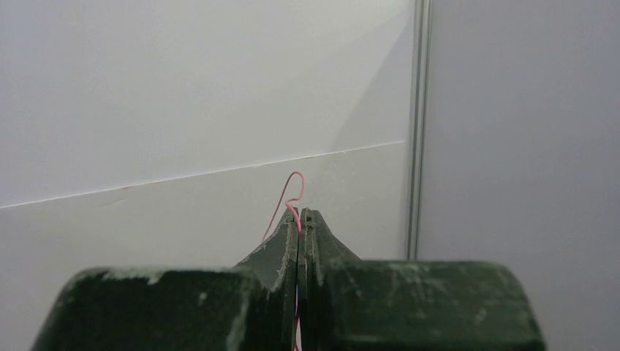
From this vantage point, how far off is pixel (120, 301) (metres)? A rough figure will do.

Approx. 0.03 metres

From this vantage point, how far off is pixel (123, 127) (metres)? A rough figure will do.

Approx. 0.35 metres

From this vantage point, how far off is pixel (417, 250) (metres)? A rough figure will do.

Approx. 0.91 metres

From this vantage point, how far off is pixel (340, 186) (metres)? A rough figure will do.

Approx. 0.65 metres

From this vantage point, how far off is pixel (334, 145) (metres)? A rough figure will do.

Approx. 0.62 metres

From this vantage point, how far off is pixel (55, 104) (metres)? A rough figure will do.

Approx. 0.31 metres

